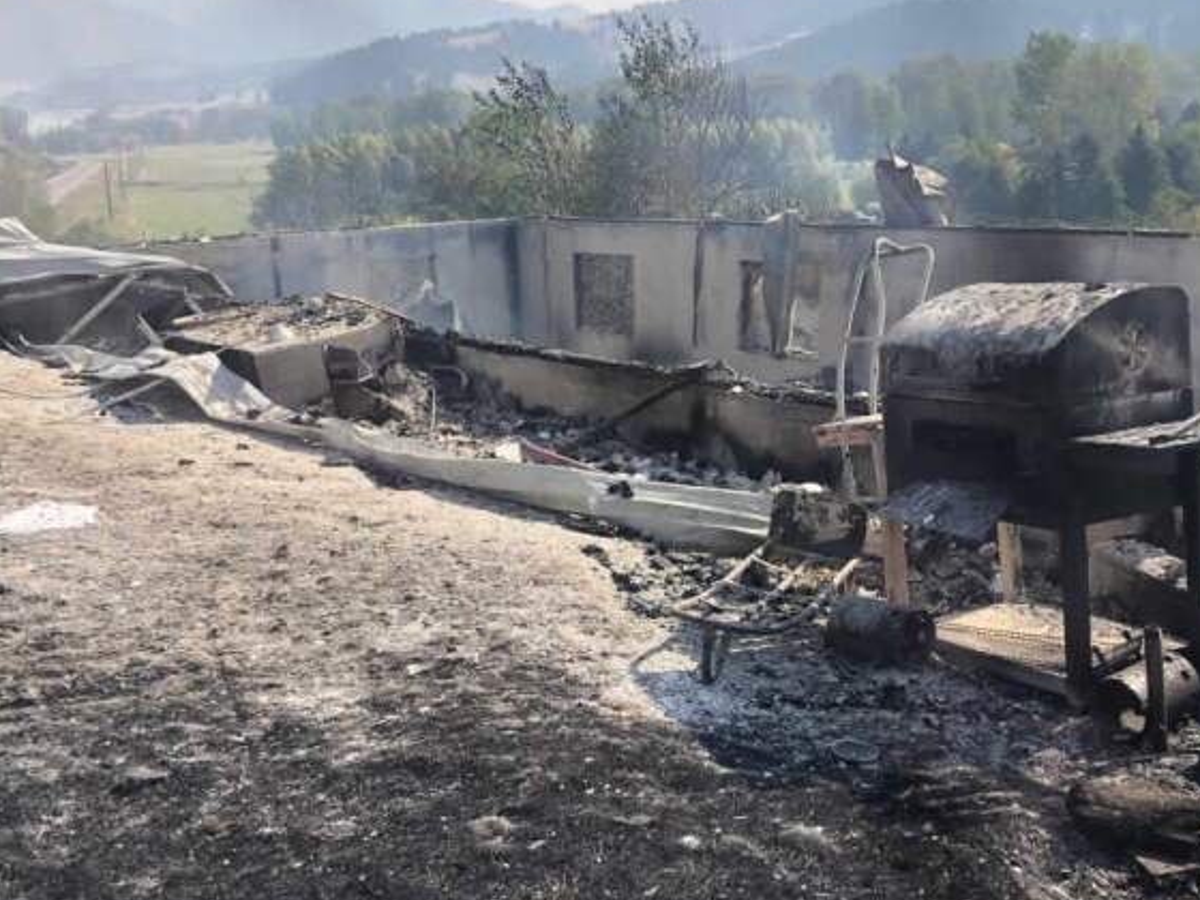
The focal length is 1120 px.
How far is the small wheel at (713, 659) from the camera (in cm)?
512.1
